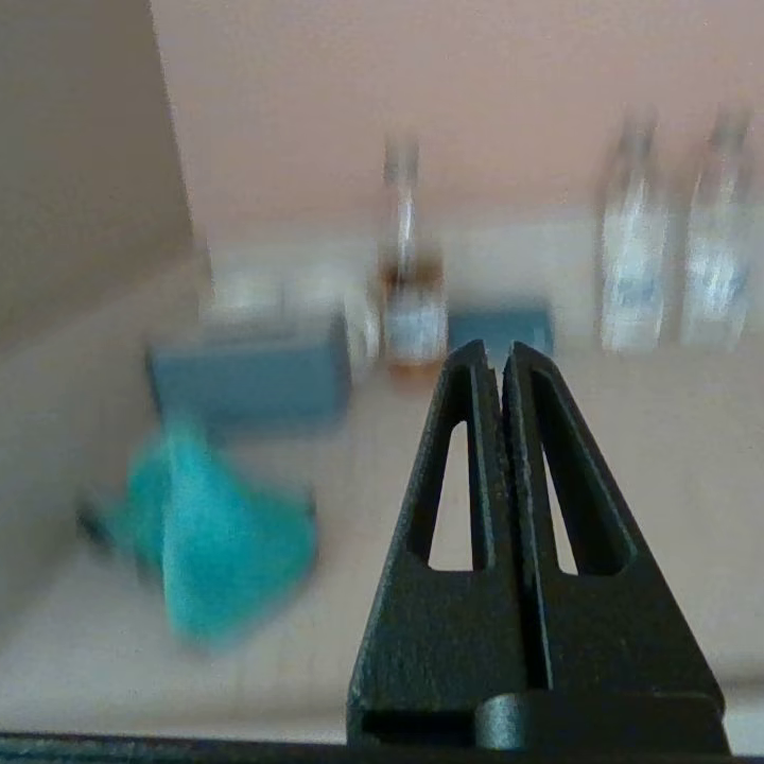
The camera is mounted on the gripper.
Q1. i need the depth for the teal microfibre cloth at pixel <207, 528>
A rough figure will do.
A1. about 0.41 metres

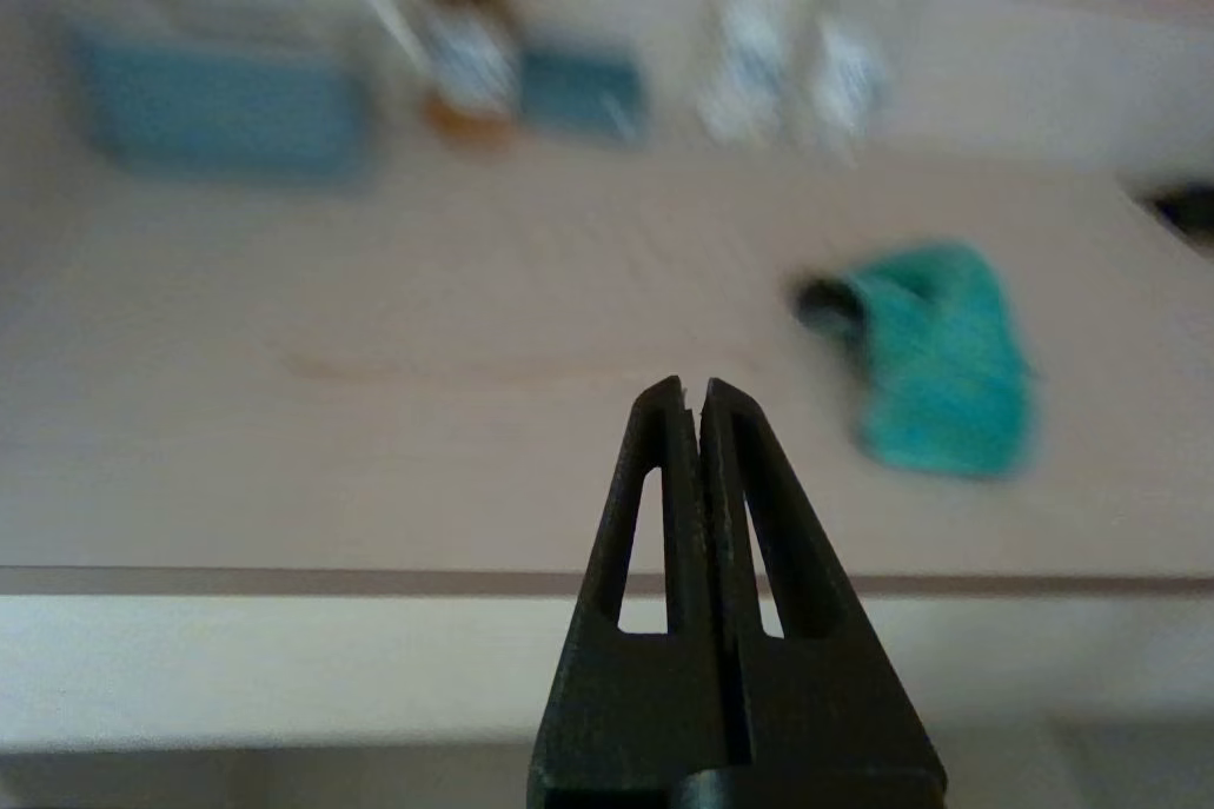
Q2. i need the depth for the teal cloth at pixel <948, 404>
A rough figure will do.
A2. about 0.42 metres

